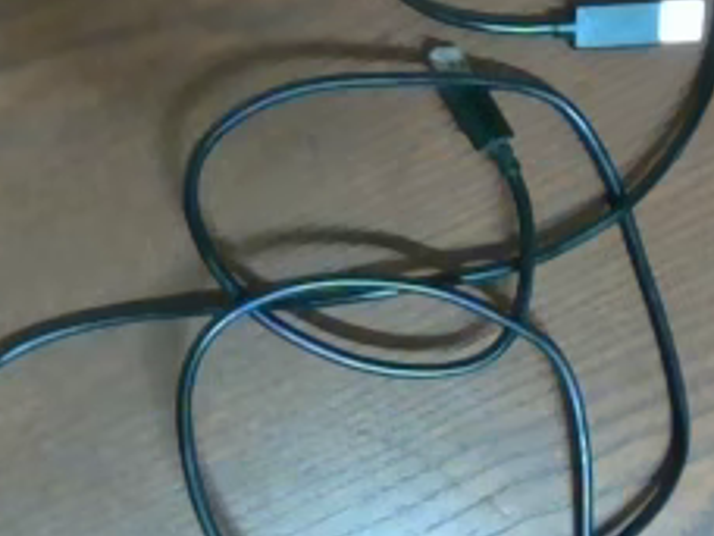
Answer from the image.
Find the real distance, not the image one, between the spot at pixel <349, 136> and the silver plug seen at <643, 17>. roughly 97 millimetres
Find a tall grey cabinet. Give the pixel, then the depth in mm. not in frame
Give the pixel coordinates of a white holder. no white holder in this image
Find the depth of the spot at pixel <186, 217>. roughly 301 millimetres
